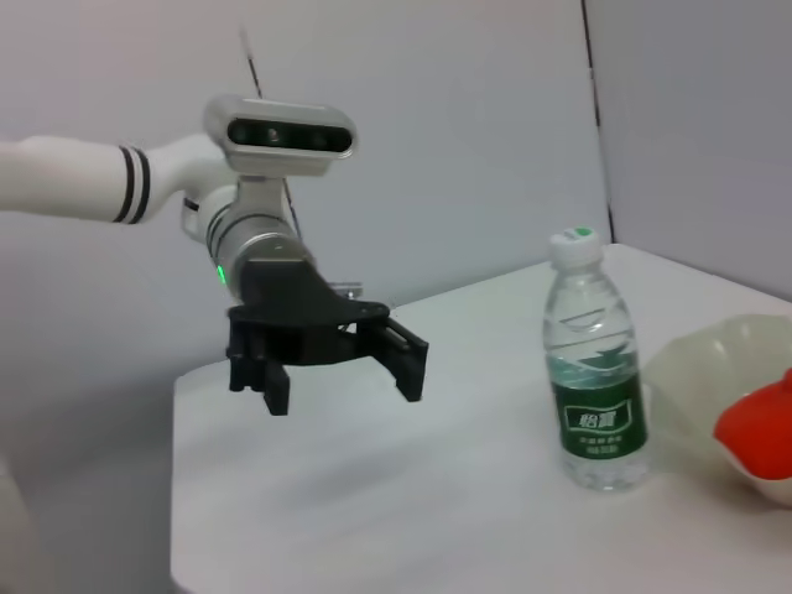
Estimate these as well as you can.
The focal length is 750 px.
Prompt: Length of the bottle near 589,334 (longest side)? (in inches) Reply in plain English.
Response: In real life, the bottle near 589,334 is about 7.1 inches long.

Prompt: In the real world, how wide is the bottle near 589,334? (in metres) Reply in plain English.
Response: The width of the bottle near 589,334 is 0.057 metres.

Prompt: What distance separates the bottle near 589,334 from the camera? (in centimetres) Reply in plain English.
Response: The bottle near 589,334 is at a depth of 47.5 centimetres.

